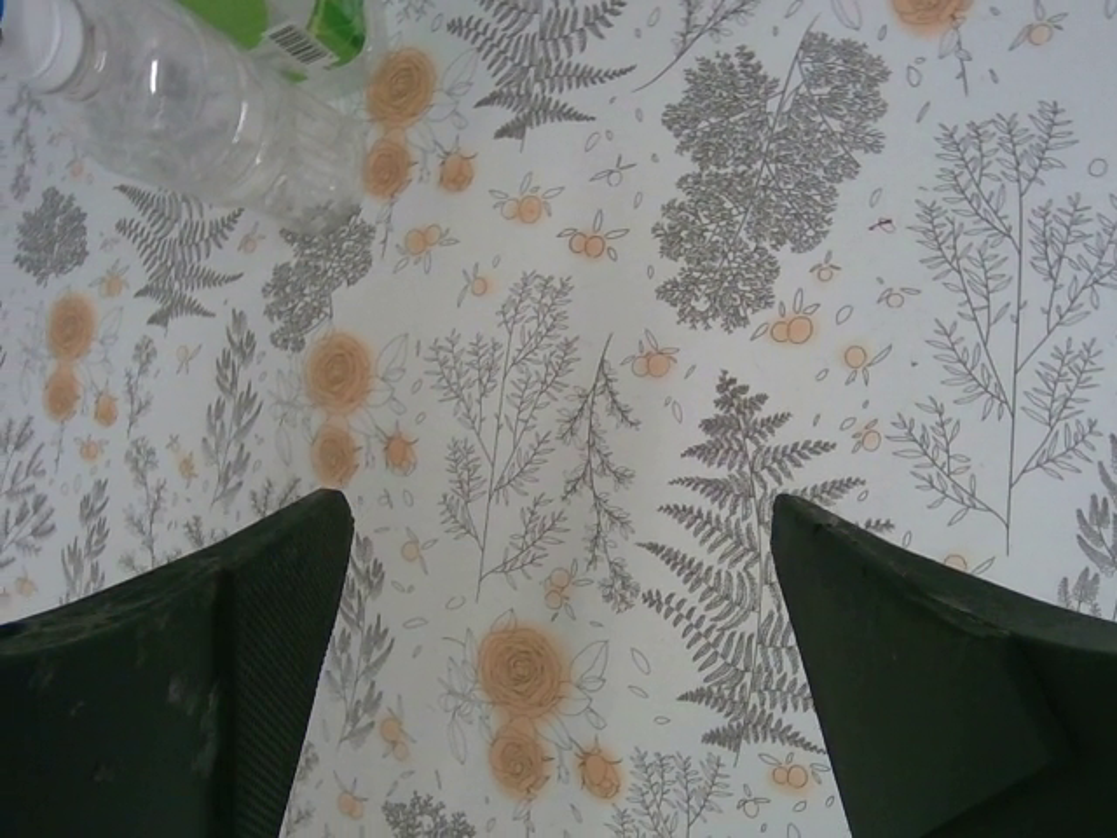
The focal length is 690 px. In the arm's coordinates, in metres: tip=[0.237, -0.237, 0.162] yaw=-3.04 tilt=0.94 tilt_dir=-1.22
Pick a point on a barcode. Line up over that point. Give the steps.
Barcode: at (288, 35)
Going straight down, the gripper lands at: (678, 472)
Offset right in the image ~ -0.157 m
Offset up in the image ~ 0.190 m
Image right, in the arm's axes = (cos(yaw), sin(yaw)) = (cos(-3.04), sin(-3.04)) = (-0.995, -0.101)
Image up, in the arm's axes = (-sin(yaw), cos(yaw)) = (0.101, -0.995)
Move = offset right * image right + offset up * image up = -0.157 * (-0.995, -0.101) + 0.190 * (0.101, -0.995) = (0.175, -0.173) m
Target = tip + move = (0.237, -0.237) + (0.175, -0.173) = (0.412, -0.410) m
Length of the move = sqrt(0.175**2 + (-0.173)**2) = 0.246 m
Already lined up (within 0.02 m)? 0.246 >= 0.02, so no
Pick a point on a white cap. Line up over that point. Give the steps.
White cap: at (44, 30)
Going straight down, the gripper lands at: (678, 472)
Offset right in the image ~ -0.170 m
Offset up in the image ~ 0.143 m
Image right, in the arm's axes = (cos(yaw), sin(yaw)) = (cos(-3.04), sin(-3.04)) = (-0.995, -0.101)
Image up, in the arm's axes = (-sin(yaw), cos(yaw)) = (0.101, -0.995)
Move = offset right * image right + offset up * image up = -0.170 * (-0.995, -0.101) + 0.143 * (0.101, -0.995) = (0.184, -0.125) m
Target = tip + move = (0.237, -0.237) + (0.184, -0.125) = (0.421, -0.362) m
Length of the move = sqrt(0.184**2 + (-0.125)**2) = 0.222 m
Already lined up (within 0.02 m)? 0.222 >= 0.02, so no
